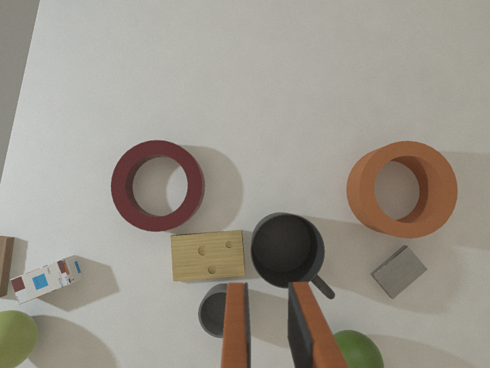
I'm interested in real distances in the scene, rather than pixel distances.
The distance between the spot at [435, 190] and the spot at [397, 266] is 102mm.
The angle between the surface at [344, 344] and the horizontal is 63 degrees.
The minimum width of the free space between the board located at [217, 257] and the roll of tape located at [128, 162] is 8mm.
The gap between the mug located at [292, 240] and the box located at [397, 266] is 61mm.
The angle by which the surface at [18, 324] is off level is 77 degrees.
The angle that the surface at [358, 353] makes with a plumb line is 50 degrees.
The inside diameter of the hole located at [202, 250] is 12mm.
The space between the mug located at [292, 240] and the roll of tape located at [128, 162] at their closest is 75mm.
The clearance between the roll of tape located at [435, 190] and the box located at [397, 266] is 16mm.
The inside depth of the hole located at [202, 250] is 4mm.
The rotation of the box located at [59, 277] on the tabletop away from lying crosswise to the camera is 22 degrees.
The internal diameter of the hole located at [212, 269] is 11mm.
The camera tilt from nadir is 3 degrees.
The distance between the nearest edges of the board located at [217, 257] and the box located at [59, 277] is 116mm.
